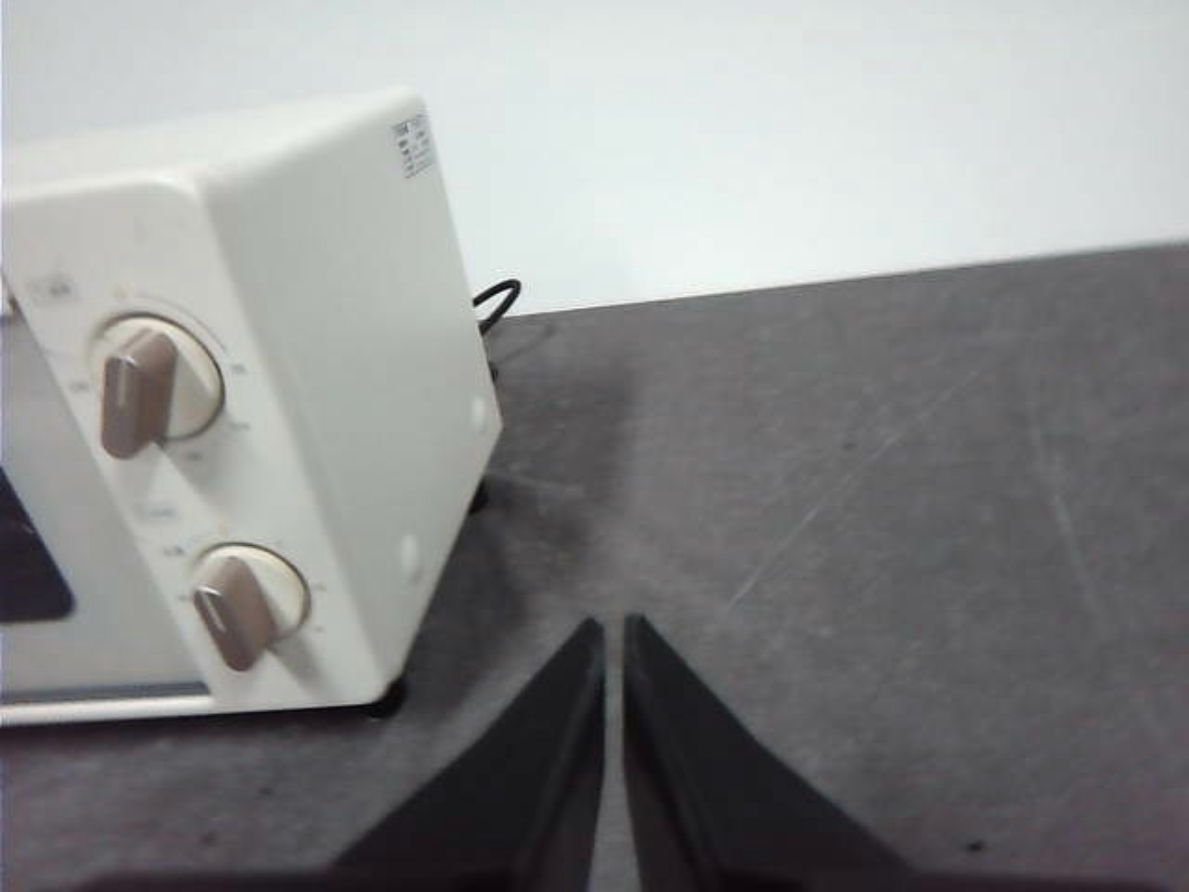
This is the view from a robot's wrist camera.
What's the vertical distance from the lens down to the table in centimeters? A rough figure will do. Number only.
22
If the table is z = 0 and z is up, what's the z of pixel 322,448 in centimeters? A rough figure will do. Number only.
12
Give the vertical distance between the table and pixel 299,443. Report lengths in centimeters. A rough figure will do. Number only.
13
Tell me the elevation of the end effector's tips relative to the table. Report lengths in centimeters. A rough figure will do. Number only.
14
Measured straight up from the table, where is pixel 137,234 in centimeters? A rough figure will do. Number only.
19
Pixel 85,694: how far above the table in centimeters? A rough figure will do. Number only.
3
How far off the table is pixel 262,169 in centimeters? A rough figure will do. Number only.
20
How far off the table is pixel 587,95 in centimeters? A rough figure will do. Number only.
17
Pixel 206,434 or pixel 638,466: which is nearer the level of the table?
pixel 638,466
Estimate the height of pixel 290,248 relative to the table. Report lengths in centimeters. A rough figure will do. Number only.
17
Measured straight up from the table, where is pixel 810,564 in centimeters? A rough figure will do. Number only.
0
